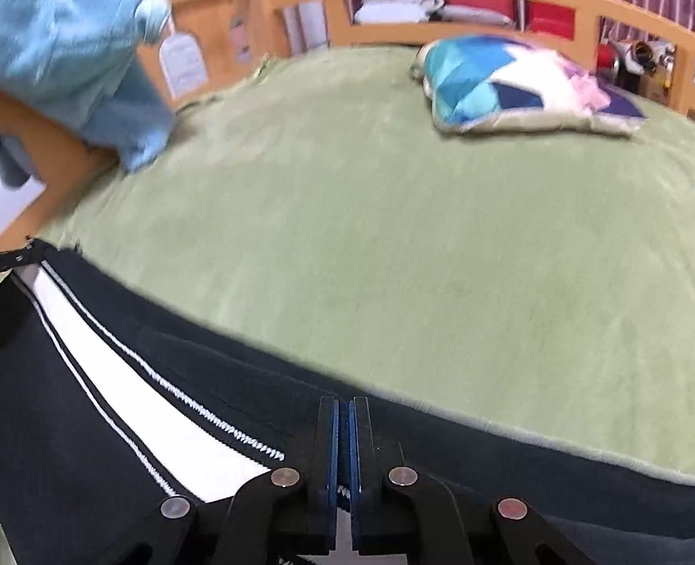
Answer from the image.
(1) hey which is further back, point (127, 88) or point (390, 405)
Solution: point (127, 88)
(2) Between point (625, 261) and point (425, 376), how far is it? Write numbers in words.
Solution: twenty-two centimetres
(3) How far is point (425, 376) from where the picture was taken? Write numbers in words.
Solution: twenty centimetres
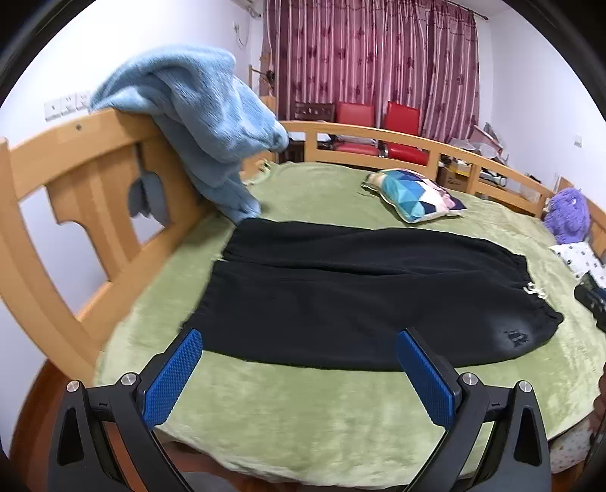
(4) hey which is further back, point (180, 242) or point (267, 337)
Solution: point (180, 242)
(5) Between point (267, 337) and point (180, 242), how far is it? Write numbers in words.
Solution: forty centimetres
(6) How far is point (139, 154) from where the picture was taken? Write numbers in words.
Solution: thirty-nine centimetres
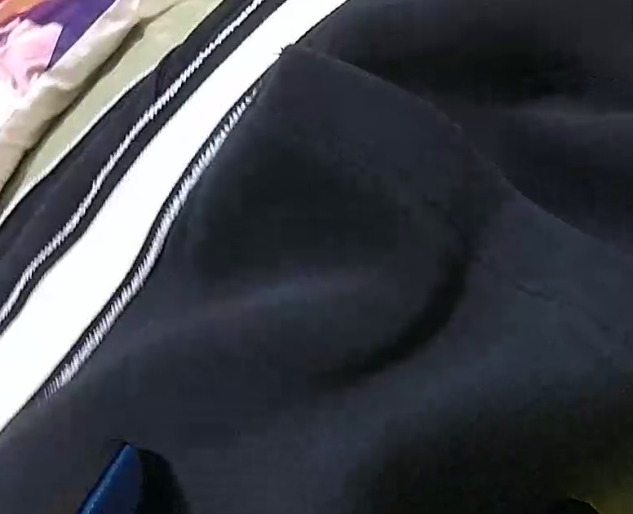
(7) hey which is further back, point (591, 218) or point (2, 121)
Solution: point (2, 121)
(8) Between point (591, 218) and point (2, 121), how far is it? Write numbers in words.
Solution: thirty-nine centimetres
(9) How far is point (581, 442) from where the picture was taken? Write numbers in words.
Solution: eight centimetres
